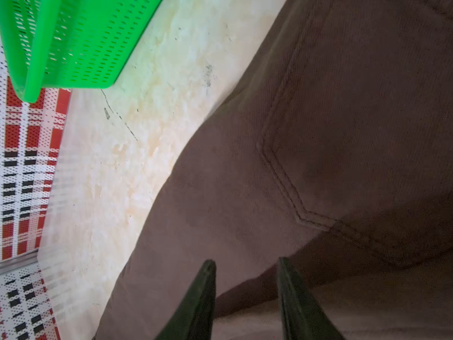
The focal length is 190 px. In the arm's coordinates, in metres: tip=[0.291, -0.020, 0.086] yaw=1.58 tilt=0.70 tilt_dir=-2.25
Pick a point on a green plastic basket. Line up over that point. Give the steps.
Green plastic basket: pixel (68, 41)
Spot straight below the gripper: (286, 237)
Error right in the picture ≈ -0.228 m
Error up in the picture ≈ 0.173 m
Picture right, in the arm's axes = (cos(yaw), sin(yaw)) = (cos(1.58), sin(1.58)) = (-0.009, 1.000)
Picture up, in the arm's axes = (-sin(yaw), cos(yaw)) = (-1.000, -0.009)
Move = error right × picture right + error up × picture up = -0.228 × (-0.009, 1.000) + 0.173 × (-1.000, -0.009) = (-0.171, -0.230) m
Goal = tip + move = (0.291, -0.020) + (-0.171, -0.230) = (0.120, -0.250) m
Distance to move = √((-0.171)² + (-0.230)²) = 0.287 m
Lined up already (within 0.02 m)? 0.287 ≥ 0.02, so no
